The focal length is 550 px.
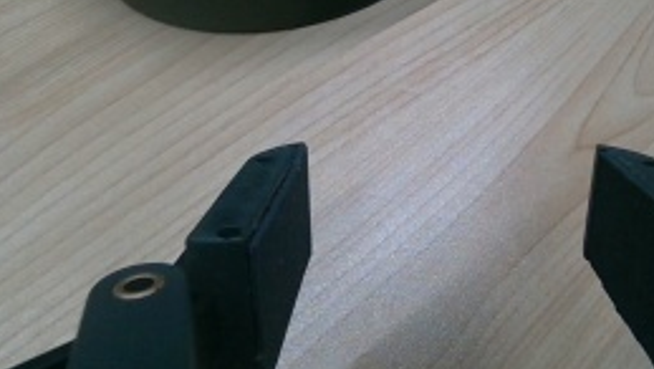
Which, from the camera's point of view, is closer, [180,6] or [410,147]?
[410,147]

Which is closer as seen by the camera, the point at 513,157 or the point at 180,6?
the point at 513,157

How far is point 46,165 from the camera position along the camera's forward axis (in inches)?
6.80

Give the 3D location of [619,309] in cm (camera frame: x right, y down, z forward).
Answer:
(4.9, 2.1, 8.7)

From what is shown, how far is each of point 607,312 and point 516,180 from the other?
4.1 cm

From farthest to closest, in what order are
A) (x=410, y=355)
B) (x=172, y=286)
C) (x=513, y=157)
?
(x=513, y=157) > (x=410, y=355) > (x=172, y=286)

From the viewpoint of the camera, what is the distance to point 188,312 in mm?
64

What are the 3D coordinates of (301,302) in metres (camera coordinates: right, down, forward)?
(-0.006, 0.028, 0.136)

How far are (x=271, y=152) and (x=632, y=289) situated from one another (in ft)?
0.208

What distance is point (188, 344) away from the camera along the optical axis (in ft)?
0.196

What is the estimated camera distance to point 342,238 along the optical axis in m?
0.145

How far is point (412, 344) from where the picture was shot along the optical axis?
0.414 ft

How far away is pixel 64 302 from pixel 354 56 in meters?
0.109

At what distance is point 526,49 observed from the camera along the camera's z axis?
0.175 m

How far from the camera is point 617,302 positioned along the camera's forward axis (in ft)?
0.286

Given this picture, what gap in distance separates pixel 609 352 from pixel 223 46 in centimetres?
15.2

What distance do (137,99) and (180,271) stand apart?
0.412ft

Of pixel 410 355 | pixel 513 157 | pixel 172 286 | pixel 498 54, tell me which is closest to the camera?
pixel 172 286

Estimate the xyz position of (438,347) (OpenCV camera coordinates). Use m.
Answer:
(0.026, 0.037, 0.125)

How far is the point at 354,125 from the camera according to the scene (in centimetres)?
16.6

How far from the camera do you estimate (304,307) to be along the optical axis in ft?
0.444

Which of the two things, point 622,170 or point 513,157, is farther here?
point 513,157

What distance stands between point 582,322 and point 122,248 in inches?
4.60
